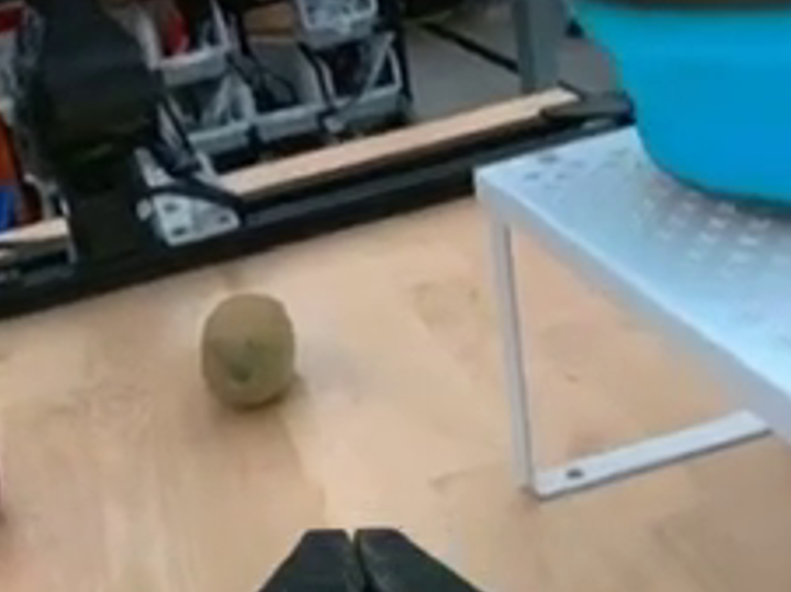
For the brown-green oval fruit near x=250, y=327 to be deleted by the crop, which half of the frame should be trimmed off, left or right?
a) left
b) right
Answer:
a
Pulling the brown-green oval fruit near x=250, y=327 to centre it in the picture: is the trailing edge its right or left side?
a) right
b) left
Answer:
b
